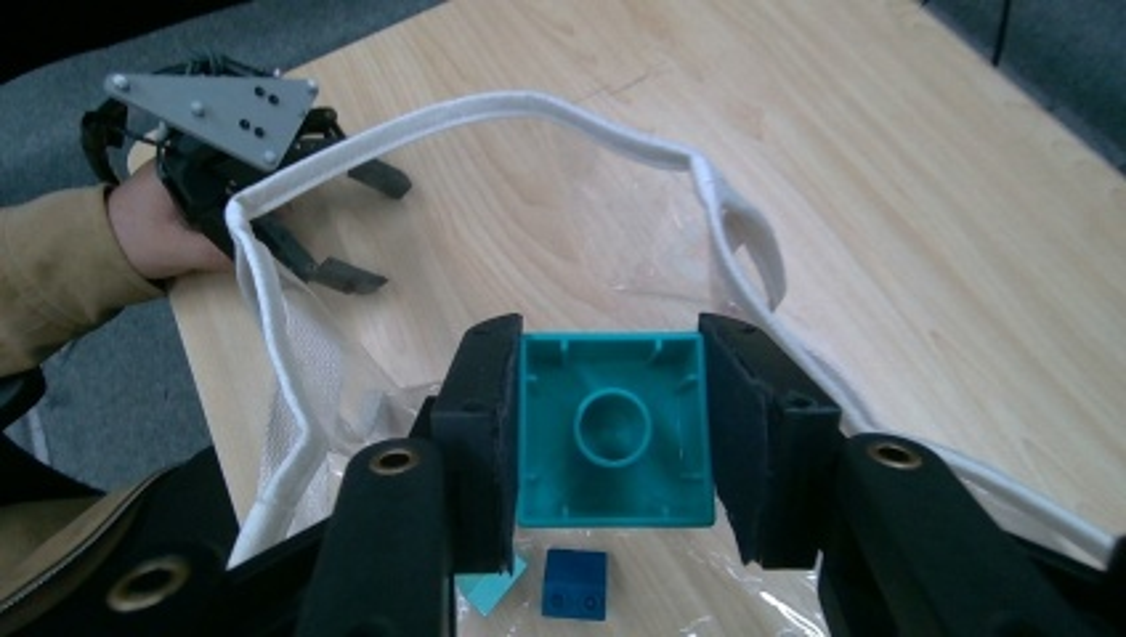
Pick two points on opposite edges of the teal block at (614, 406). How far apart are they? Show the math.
Physical size ~ 3.0 cm
Opposite edges: (614, 333), (614, 526)
Size in the image = 526 - 333 = 193 px
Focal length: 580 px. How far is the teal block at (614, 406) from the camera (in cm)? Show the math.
Distance = focal length * physical size / size in the image = 580 * 3.0 / 193 = 9.0 cm
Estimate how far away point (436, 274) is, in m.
0.385
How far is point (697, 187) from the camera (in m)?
0.168
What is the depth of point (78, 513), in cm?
45.5
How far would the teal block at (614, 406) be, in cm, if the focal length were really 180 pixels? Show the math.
Distance = focal length * physical size / size in the image = 180 * 3.0 / 193 = 2.8 cm
